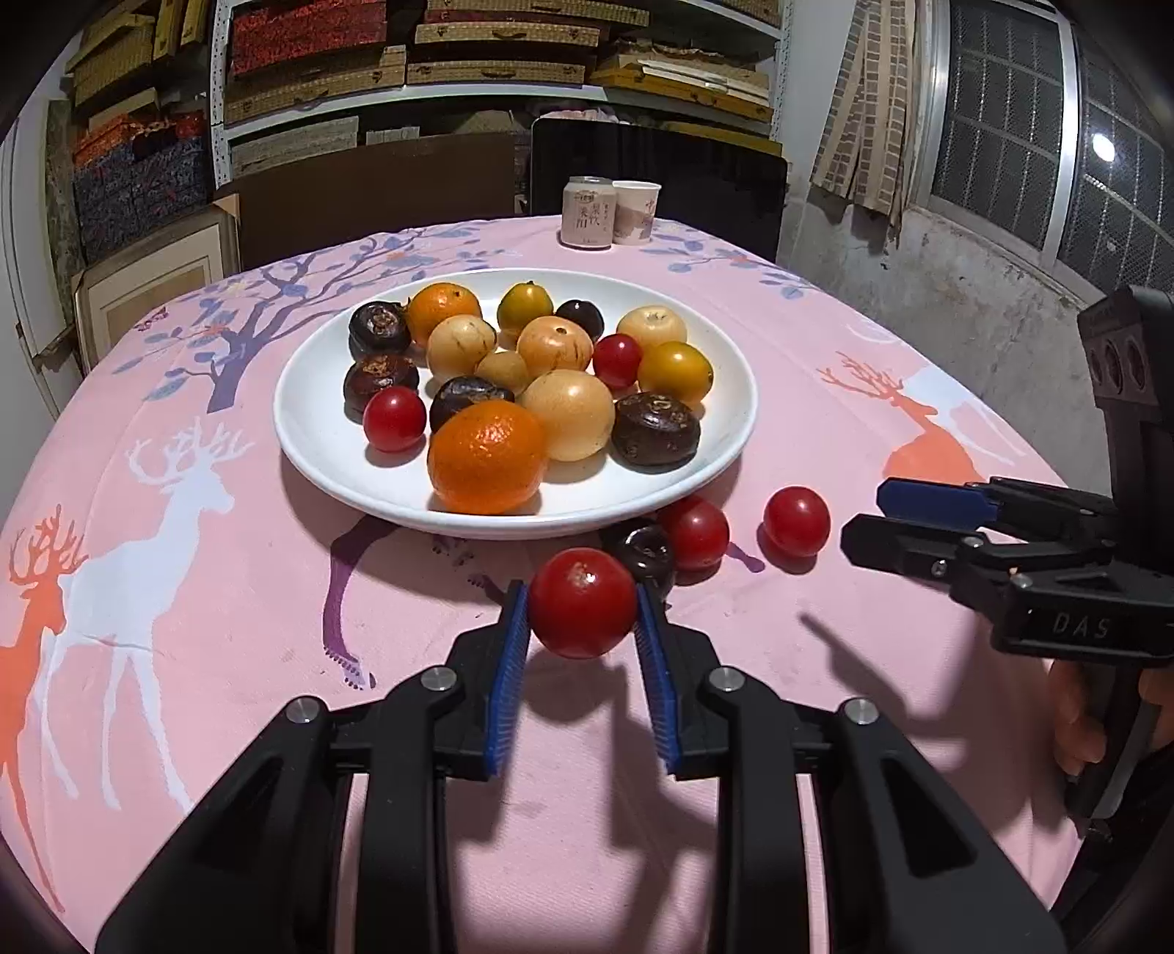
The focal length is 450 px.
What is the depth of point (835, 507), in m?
0.208
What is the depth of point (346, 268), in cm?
42.7
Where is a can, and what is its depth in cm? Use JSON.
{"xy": [587, 213], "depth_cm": 47.0}
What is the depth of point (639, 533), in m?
0.157
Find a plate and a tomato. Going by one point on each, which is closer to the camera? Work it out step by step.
Plate: at (308, 434), depth: about 18.2 cm
Tomato: at (582, 601), depth: about 10.7 cm
Comparison: 10.7 < 18.2
Closer to the camera: tomato
